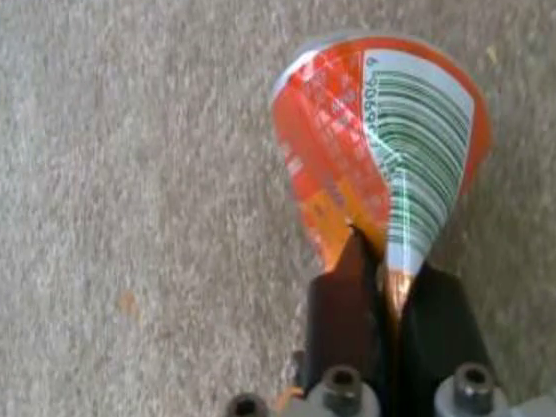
What's the depth to the point at [50, 160]? Give it in centimetres. A rough figure will do.
26 centimetres
From where this photo was taken, how far away is the point at [170, 3]? Give it in centimetres. A rough figure will do.
22 centimetres
Which one is more distant from the lens: the point at [370, 384] or the point at [10, 29]?
the point at [10, 29]
